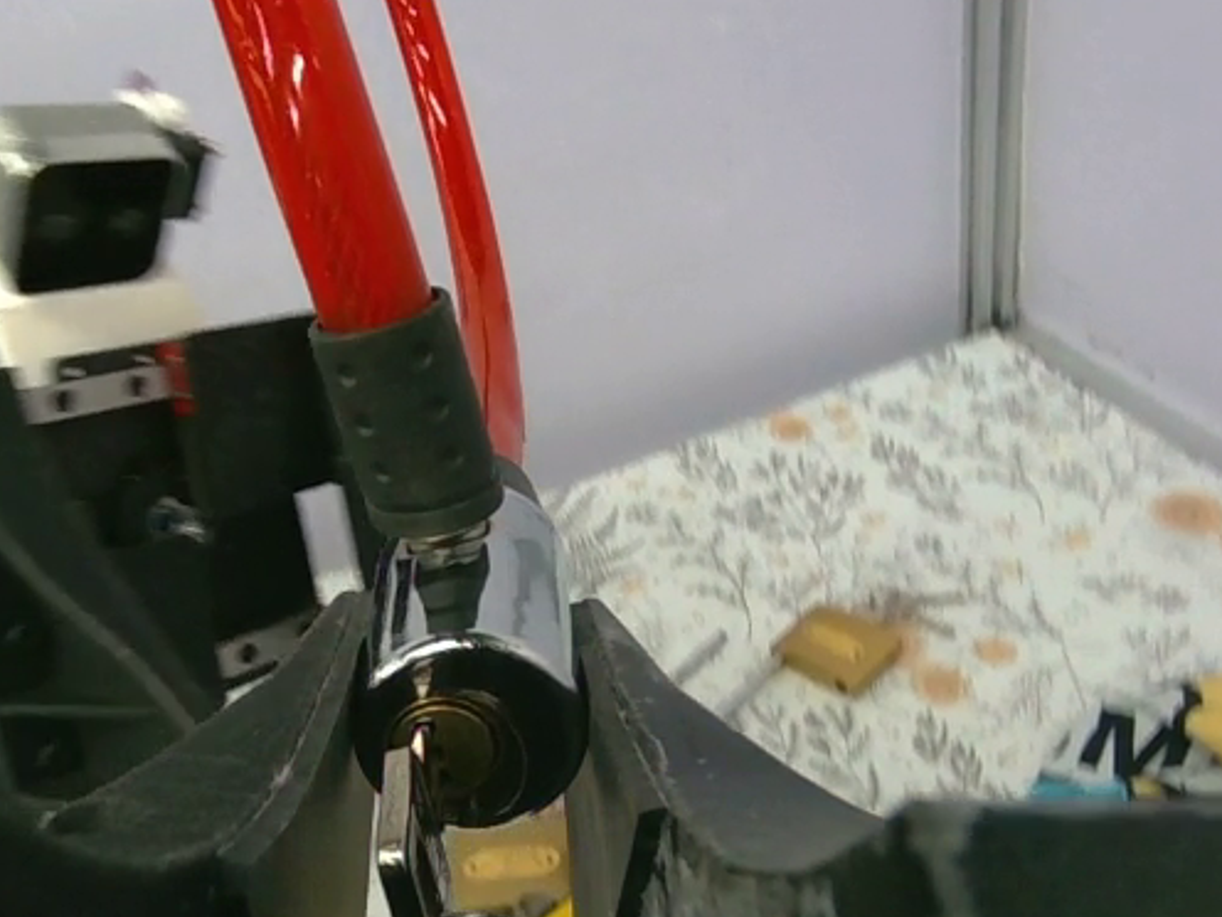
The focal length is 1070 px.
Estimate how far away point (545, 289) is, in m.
0.767
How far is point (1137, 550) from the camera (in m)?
0.613
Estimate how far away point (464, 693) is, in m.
0.110
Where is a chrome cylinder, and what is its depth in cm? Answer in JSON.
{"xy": [474, 679], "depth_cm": 11.0}
